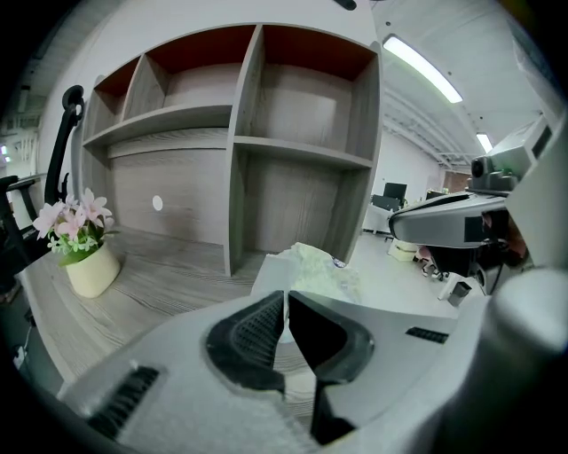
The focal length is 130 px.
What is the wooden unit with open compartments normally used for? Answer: It is normally used for storing or displaying things such as books and ornaments.
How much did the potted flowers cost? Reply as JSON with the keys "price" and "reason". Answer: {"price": null, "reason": "The photo does not show what the potted flowers cost."}
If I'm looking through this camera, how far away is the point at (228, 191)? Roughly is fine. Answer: 21 centimetres
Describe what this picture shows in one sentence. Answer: A robot gripper faces a grey wood-grain desk with open shelves, a pot of pink flowers and a crumpled pale green item, in a bright room with other equipment in the background.
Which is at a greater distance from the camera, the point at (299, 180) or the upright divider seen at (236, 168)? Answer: the point at (299, 180)
